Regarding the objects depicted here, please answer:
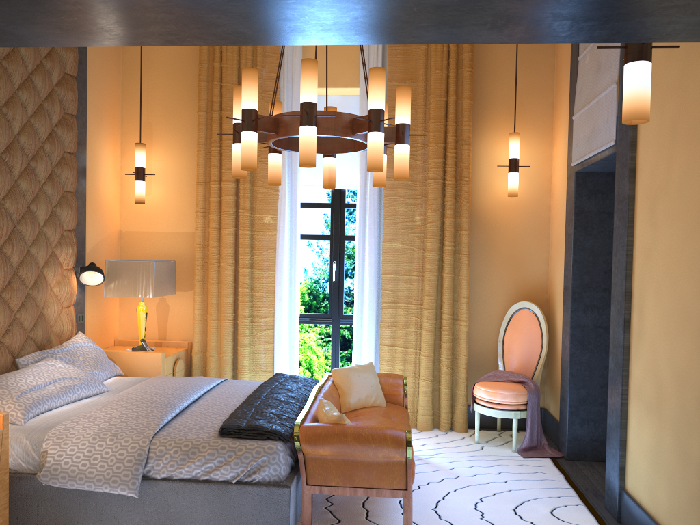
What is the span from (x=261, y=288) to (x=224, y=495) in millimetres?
2525

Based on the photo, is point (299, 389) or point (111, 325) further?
point (111, 325)

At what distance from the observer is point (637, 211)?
3394 millimetres

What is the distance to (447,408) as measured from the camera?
520 centimetres

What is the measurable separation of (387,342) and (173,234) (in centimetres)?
219

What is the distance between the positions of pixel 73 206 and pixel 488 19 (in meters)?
3.93

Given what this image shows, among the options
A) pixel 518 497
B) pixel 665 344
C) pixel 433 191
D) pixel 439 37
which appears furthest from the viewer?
pixel 433 191

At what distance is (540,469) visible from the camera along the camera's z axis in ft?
14.2

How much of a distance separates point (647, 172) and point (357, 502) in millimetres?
2512

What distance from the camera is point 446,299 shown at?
17.0 ft

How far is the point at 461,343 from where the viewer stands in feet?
17.1

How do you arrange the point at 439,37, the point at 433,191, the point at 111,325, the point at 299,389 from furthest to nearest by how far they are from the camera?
the point at 111,325
the point at 433,191
the point at 299,389
the point at 439,37

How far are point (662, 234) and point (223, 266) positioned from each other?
11.5 feet

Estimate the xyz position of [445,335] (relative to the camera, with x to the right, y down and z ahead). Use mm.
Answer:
(815, 513, 5181)

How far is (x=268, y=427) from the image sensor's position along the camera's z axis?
3191 millimetres

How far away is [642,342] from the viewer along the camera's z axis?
3.29 metres

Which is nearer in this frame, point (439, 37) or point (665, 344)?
point (439, 37)

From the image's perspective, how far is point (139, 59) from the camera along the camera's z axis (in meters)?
5.56

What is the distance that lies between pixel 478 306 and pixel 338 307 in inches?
50.9

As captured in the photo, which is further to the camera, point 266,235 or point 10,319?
point 266,235

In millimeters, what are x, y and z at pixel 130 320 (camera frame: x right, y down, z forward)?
(-2036, 418, 5633)

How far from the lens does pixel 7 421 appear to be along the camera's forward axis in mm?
2965

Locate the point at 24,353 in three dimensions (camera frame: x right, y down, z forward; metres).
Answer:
(-2.19, 0.53, 4.08)
